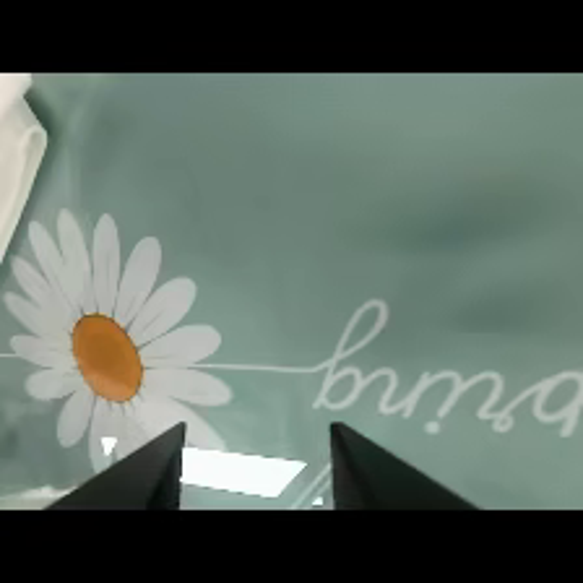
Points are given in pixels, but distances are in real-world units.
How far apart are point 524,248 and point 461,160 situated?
0.03m

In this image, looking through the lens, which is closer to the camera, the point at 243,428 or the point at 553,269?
the point at 553,269

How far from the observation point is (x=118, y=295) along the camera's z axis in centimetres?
24.7

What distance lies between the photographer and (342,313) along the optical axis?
195 millimetres

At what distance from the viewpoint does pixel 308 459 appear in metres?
0.22

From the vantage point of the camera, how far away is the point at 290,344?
209 millimetres

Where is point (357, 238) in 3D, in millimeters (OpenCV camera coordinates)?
(32, -26, 184)

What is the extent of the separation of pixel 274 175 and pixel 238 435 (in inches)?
4.05

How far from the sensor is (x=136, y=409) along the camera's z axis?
0.26m

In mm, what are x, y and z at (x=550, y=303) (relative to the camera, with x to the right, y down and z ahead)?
(80, -6, 160)

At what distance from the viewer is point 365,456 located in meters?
0.17

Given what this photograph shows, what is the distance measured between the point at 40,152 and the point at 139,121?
0.184 ft

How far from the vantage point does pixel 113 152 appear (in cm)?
22.4

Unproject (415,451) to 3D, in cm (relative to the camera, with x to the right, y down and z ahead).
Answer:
(5.3, 4.2, 19.6)

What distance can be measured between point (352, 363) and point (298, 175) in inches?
2.50

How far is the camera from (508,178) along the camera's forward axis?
15.6 centimetres

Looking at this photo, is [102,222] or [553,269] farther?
[102,222]

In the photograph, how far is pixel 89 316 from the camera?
0.26 meters

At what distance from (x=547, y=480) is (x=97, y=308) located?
0.593 ft

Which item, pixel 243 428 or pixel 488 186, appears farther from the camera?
pixel 243 428

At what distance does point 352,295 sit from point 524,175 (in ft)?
0.20
